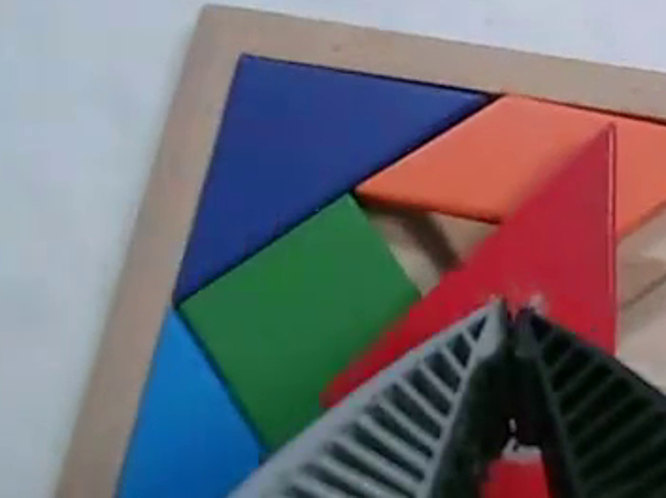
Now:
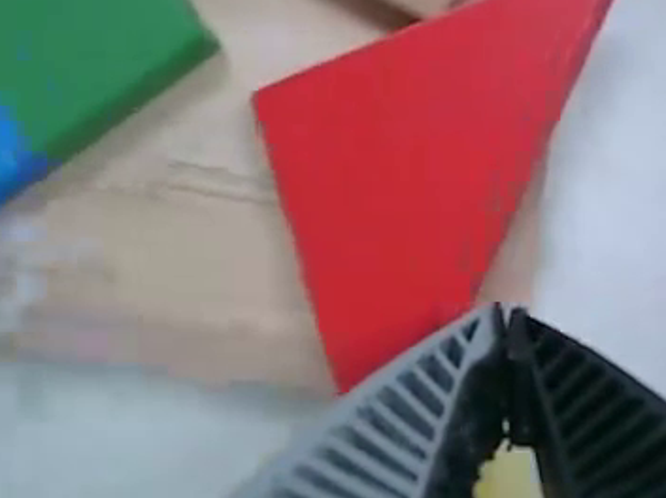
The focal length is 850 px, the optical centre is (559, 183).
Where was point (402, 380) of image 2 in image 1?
on the gripper
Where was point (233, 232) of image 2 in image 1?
out of view
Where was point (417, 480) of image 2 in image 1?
on the gripper
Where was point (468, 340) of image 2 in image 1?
on the gripper
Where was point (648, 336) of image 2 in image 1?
out of view
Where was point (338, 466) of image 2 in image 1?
on the gripper
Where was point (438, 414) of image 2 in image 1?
on the gripper
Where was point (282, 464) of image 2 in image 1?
on the gripper
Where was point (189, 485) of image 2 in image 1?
out of view
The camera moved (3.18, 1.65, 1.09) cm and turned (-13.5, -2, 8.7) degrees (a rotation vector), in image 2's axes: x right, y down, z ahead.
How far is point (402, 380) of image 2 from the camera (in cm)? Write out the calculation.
Match in image 1: it moves with the camera, so can't triangulate
Depth by eye ≈ 10.9 cm
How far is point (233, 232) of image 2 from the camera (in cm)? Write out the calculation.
Match in image 1: out of view, so can't triangulate
Depth by eye ≈ 15.8 cm
